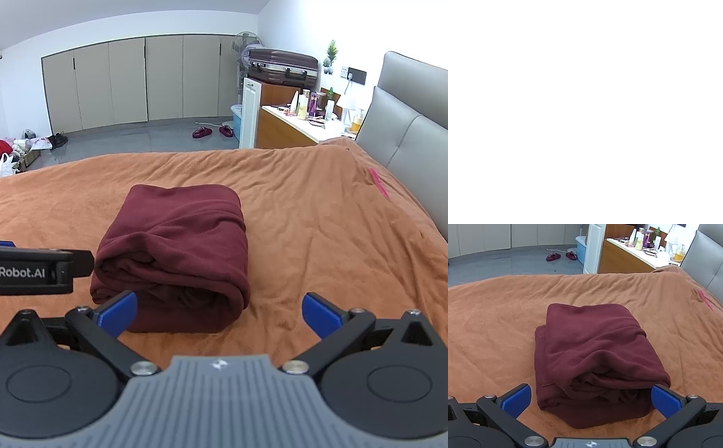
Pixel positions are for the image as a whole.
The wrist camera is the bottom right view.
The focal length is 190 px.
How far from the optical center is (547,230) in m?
2.559

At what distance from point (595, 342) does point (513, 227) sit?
2791mm

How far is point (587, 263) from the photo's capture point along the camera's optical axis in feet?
6.468

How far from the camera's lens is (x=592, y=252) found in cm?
180.6

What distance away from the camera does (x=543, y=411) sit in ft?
1.027

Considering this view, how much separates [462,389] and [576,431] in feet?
0.815

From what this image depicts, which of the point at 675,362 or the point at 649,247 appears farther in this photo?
the point at 649,247

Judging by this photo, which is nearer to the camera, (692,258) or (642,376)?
(642,376)

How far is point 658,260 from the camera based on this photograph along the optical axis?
1138 mm

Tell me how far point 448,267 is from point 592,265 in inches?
84.03

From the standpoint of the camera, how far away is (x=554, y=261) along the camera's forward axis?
2.418m

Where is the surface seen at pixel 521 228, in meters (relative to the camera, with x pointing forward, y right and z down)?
(2.403, -0.958, -1.595)

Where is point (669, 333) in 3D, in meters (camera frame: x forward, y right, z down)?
(0.549, 0.258, -0.008)

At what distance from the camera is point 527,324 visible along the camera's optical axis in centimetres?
50.6

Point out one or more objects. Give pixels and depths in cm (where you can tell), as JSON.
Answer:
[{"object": "cluttered dresser", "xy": [642, 253], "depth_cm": 122.4}, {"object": "orange bedspread", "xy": [461, 335], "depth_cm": 43.9}, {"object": "dark red pants", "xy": [590, 353]}]

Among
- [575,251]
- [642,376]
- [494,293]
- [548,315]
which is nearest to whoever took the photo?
[642,376]

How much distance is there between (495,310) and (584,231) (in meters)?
2.535

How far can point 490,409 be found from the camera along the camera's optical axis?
7.8 cm
